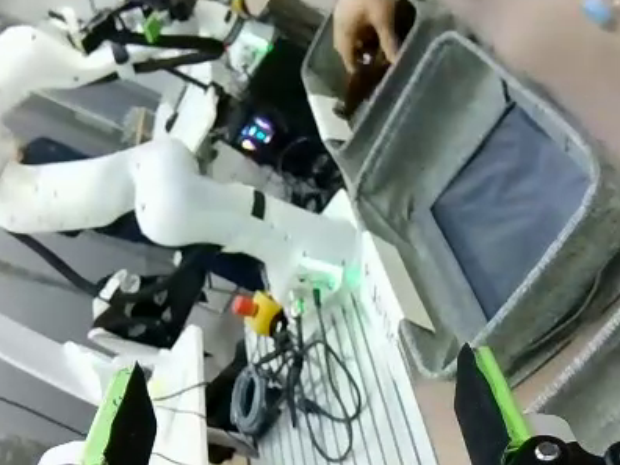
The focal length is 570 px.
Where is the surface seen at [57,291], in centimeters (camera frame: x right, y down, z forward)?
(-183.5, 43.2, 386.4)

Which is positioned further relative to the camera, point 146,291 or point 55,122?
point 55,122

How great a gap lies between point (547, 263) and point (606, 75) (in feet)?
0.803

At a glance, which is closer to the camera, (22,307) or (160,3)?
(160,3)

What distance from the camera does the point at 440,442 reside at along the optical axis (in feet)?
1.684

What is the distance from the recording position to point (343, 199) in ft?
3.720

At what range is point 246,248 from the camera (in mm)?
1001

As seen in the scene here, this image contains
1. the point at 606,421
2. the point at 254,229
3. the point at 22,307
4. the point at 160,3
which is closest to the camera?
the point at 606,421

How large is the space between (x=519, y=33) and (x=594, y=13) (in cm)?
12.0

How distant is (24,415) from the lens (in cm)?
302.5

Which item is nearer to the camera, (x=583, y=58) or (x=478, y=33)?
(x=583, y=58)

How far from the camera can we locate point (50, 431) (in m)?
3.083

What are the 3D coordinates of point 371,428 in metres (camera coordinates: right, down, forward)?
(0.094, 0.291, 0.817)

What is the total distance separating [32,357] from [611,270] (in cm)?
97.6

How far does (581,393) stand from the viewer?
0.342 metres

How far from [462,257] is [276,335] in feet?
2.012

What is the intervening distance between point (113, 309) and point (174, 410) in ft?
6.068

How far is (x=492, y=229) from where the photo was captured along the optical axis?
0.553m

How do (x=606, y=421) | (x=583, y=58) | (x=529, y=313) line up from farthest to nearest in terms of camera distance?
(x=583, y=58) → (x=529, y=313) → (x=606, y=421)

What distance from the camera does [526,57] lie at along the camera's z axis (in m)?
0.597

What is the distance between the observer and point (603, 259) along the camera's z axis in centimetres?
37.7

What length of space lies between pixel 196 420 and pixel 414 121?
0.770 m

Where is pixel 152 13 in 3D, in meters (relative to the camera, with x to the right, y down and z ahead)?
(-0.199, -0.282, 0.677)
